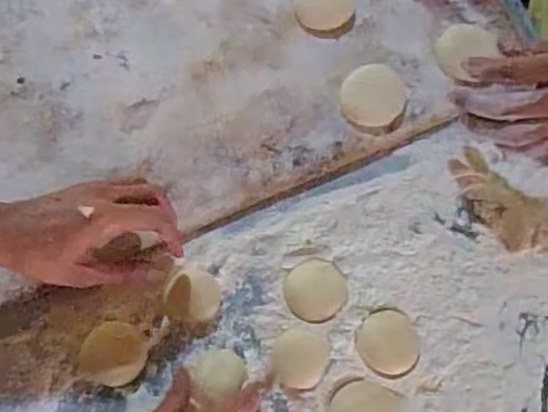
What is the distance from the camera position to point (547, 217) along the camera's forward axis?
1.866 ft

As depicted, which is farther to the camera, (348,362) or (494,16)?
(494,16)

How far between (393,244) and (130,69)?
0.292 metres

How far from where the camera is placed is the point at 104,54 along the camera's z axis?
579mm

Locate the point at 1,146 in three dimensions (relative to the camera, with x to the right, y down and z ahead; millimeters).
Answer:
(-248, -53, 549)

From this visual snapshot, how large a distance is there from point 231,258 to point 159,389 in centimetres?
13.0

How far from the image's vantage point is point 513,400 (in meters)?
0.523

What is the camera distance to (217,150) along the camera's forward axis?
1.841 feet

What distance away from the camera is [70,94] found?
56.5 centimetres

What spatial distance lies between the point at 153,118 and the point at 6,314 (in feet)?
0.716

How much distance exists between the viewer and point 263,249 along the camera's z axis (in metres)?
0.542

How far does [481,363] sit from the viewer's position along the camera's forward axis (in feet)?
1.731

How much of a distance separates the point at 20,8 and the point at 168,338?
344mm

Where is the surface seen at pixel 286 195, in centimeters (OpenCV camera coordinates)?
(1.1, -0.8, 55.8)

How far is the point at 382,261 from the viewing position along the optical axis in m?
0.541

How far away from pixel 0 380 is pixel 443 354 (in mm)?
378

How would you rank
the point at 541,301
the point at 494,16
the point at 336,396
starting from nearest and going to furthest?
the point at 336,396
the point at 541,301
the point at 494,16

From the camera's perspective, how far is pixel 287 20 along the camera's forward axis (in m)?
0.598

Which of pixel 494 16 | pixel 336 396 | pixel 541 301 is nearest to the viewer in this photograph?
pixel 336 396

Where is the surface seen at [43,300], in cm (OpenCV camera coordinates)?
(-20.0, 8.2, 51.2)

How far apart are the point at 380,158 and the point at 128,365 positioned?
295 millimetres

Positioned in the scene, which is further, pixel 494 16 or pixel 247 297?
pixel 494 16
